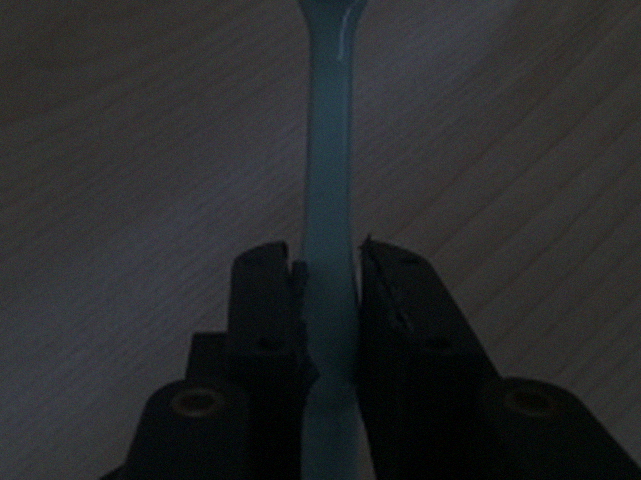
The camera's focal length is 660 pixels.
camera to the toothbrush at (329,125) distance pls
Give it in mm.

95 millimeters

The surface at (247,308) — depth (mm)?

87 millimeters

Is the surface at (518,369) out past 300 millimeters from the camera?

No

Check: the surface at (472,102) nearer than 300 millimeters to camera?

Yes

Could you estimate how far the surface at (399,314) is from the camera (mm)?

87 millimeters

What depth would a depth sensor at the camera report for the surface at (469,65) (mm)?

195 millimeters

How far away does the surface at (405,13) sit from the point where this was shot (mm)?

196 millimeters

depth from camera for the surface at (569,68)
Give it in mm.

197 millimeters

